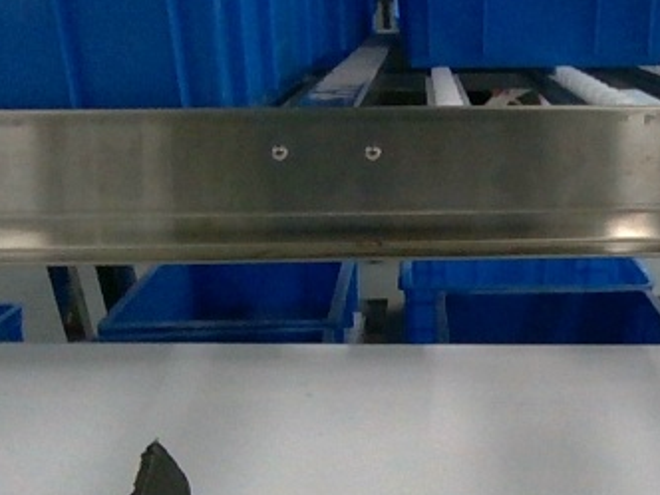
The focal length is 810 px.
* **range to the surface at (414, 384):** 0.548 m
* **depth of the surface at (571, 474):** 0.453 m
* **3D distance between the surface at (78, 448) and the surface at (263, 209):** 0.187 m
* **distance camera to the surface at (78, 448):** 0.520 m
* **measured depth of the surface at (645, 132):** 0.490 m
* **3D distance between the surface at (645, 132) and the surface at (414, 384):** 0.226 m
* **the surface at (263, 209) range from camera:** 0.531 m
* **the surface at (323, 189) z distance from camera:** 0.523 m
